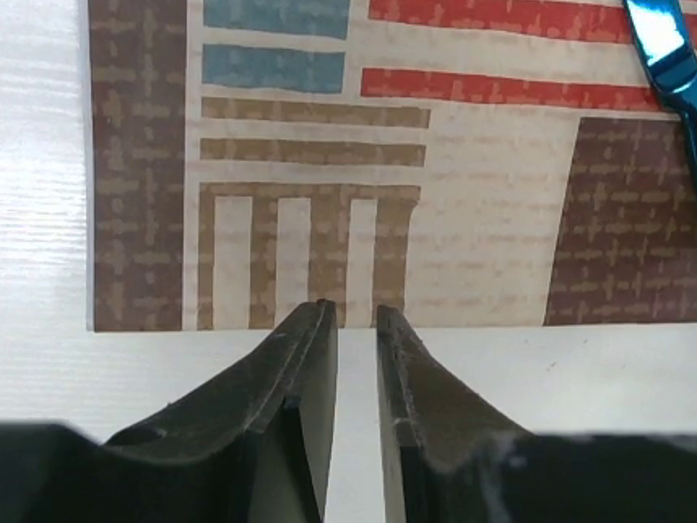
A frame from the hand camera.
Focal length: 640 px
sensor-to-spot at pixel (104, 56) distance:
195 mm
far object the spot at pixel (684, 241) vs the spot at pixel (354, 69):
the spot at pixel (684, 241)
the spot at pixel (21, 250) z distance from camera:
212 mm
the spot at pixel (91, 176) range from camera:
207 mm
